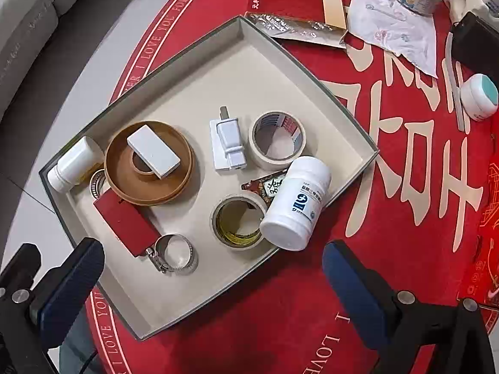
**Question:** Measure the straight-line distance from the white plug at (x=231, y=142) to the red card at (x=128, y=223).
[a] 7.2 centimeters
[b] 11.9 centimeters
**Answer:** [b]

**Question:** Measure the straight-line distance from the brown dish at (x=162, y=191) to the white block at (x=154, y=150).
[a] 1.9 centimeters
[b] 3.6 centimeters
**Answer:** [b]

**Question:** Measure the straight-line distance from the metal clamp at (x=175, y=253) to the tape roll at (x=237, y=221).
[a] 28.0 centimeters
[b] 6.6 centimeters
[c] 3.2 centimeters
[d] 13.6 centimeters
**Answer:** [b]

**Question:** Measure the straight-line distance from the shallow grey tray at (x=252, y=73) to the large white bottle at (x=299, y=210).
[a] 3.6 centimeters
[b] 16.5 centimeters
[c] 7.7 centimeters
**Answer:** [b]

